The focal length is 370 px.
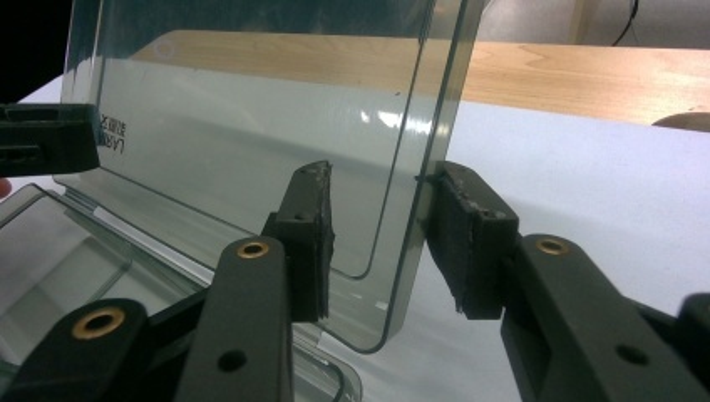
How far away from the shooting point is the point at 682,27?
113.6cm

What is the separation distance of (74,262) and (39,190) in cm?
4.2

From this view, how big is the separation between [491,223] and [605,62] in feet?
0.727

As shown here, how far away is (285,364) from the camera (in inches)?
1.96

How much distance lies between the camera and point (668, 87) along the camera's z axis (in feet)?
0.663

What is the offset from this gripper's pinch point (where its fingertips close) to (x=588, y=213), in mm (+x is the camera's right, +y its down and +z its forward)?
(83, -1, 29)

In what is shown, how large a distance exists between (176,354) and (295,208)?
36 mm

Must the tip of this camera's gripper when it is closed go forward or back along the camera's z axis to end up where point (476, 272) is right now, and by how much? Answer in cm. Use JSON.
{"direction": "back", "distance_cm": 3.3}

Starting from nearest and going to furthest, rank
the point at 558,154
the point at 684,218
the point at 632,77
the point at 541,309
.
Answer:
1. the point at 541,309
2. the point at 684,218
3. the point at 558,154
4. the point at 632,77

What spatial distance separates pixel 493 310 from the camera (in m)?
0.082

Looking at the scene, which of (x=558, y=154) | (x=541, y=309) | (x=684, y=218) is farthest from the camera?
(x=558, y=154)

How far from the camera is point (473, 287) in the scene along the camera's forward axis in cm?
8.0

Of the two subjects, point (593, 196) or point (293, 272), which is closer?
point (293, 272)

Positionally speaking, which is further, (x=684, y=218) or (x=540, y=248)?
(x=684, y=218)

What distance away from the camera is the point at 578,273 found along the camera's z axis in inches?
2.57

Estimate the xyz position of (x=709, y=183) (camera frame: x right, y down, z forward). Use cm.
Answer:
(13.4, -0.7, 13.7)

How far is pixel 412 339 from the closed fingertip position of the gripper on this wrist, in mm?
47

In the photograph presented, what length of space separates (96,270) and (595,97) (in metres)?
0.292

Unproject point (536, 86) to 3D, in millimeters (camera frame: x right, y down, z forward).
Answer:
(116, -73, 231)

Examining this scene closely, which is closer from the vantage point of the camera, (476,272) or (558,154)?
(476,272)

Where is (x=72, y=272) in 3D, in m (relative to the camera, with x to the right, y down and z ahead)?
(-0.148, 0.038, 0.190)

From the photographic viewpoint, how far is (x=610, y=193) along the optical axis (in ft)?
0.476

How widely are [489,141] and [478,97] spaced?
0.231ft

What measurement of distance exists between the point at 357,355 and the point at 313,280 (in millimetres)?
65

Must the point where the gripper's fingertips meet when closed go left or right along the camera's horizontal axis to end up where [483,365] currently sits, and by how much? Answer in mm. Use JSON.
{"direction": "right", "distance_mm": 33}

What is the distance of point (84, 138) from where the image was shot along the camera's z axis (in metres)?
0.171

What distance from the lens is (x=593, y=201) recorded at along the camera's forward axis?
0.475ft
